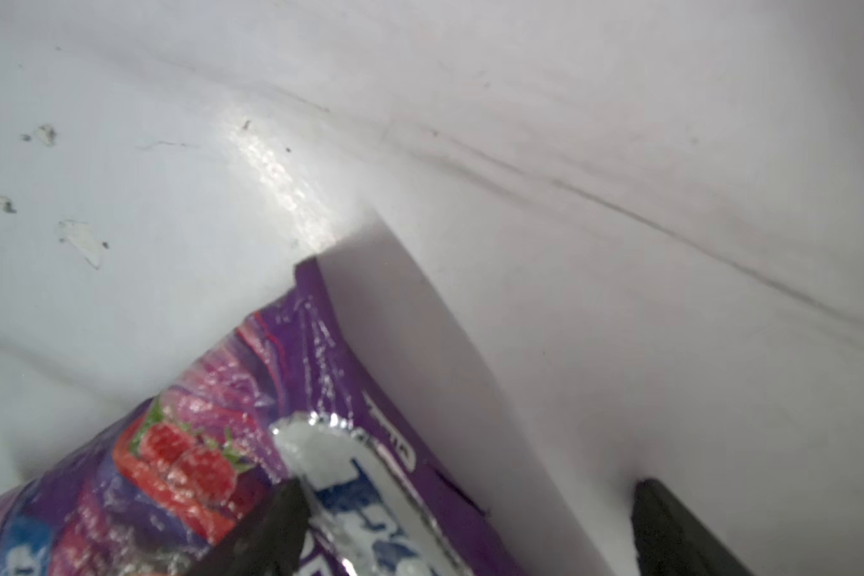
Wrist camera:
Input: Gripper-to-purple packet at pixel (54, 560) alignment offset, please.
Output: Shift it 0.092 m left and 0.010 m down.
